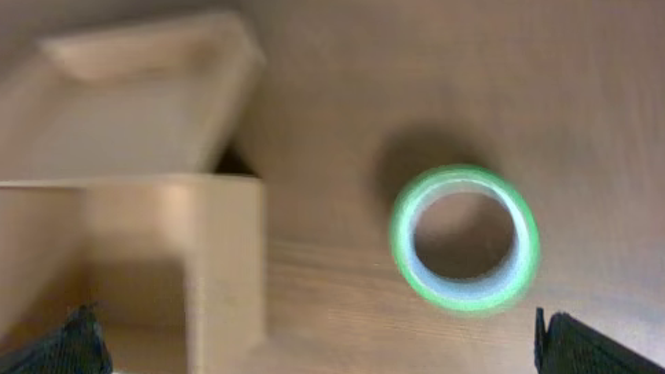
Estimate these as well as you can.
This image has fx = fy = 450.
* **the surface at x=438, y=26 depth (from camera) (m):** 0.351
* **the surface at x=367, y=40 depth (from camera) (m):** 0.367
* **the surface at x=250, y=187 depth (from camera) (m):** 0.356
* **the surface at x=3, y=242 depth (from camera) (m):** 0.345
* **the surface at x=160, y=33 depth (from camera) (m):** 0.377
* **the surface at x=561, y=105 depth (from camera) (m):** 0.326
